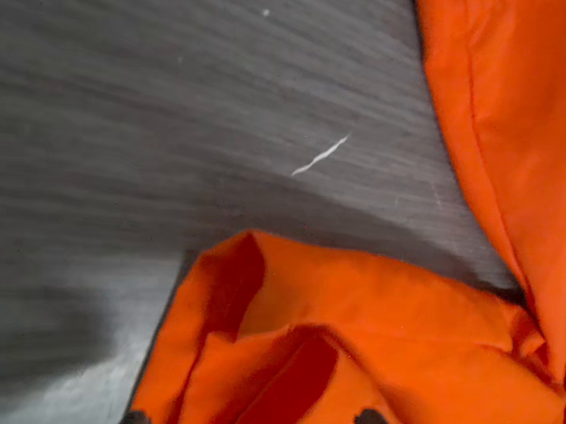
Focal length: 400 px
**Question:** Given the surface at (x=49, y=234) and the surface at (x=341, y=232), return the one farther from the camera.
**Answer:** the surface at (x=341, y=232)

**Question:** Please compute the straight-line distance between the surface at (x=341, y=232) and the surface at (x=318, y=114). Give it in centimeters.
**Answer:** 4.1 cm

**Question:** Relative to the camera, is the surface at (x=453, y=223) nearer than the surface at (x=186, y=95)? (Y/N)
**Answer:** N

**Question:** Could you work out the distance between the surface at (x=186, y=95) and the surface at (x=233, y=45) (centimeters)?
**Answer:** 1.8 cm

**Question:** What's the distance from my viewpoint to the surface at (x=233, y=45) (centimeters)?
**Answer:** 10.4 cm

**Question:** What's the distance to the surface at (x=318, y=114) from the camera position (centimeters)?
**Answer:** 12.5 cm

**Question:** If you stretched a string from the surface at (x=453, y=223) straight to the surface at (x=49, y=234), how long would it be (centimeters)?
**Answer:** 15.8 cm

